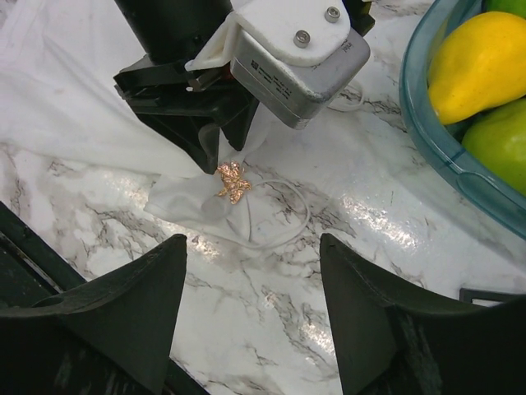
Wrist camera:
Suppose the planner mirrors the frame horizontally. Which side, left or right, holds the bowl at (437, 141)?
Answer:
Left
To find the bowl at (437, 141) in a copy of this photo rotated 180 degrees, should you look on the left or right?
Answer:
Left
